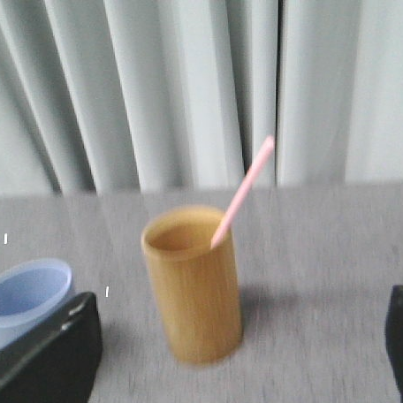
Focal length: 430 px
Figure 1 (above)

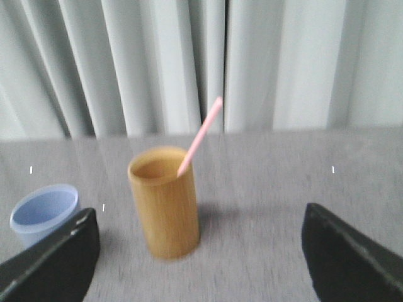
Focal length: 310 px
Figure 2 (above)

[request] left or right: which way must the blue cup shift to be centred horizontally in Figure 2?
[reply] right
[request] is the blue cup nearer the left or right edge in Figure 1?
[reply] left
